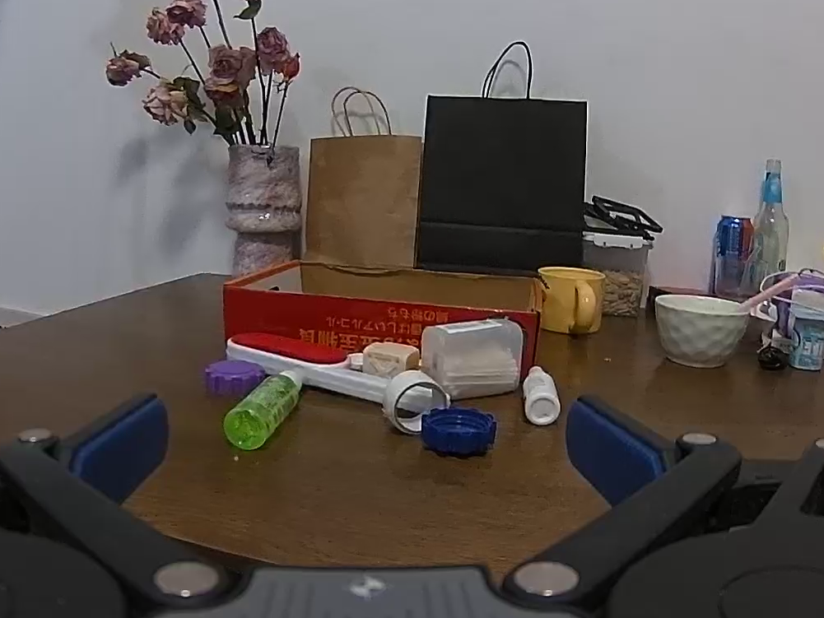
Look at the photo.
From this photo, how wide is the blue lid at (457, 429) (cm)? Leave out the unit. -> 5.3
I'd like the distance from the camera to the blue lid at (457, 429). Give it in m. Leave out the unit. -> 0.416
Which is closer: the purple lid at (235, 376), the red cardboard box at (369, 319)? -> purple lid
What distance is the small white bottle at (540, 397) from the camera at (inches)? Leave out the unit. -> 18.5
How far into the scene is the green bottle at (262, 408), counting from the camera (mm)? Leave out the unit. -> 425
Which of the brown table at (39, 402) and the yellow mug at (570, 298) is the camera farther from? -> yellow mug
